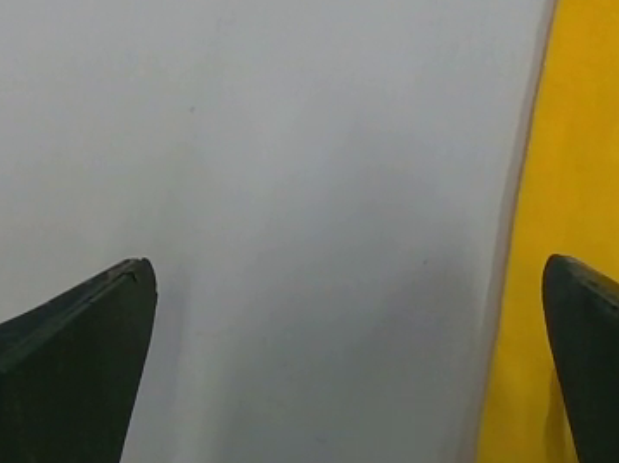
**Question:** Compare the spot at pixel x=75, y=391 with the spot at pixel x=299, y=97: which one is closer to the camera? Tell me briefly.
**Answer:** Pretty sure it's the spot at pixel x=75, y=391.

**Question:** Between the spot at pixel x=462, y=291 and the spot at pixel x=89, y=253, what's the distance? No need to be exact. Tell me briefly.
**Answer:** approx 11 centimeters

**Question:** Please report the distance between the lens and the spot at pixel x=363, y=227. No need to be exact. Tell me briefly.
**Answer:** The camera is 19 centimeters from the spot at pixel x=363, y=227.

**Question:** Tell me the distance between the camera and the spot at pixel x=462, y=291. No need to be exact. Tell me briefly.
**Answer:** It's 19 centimeters away.

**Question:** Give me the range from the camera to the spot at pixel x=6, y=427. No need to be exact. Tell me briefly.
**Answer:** Maybe 9 centimeters.

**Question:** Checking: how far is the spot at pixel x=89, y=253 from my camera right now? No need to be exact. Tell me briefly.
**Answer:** 20 centimeters or so.

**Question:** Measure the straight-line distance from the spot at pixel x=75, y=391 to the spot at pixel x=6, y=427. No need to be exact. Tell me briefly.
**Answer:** Estimated: 2 centimeters.

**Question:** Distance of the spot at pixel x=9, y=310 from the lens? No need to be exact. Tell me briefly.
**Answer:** It's roughly 20 centimeters from the lens.

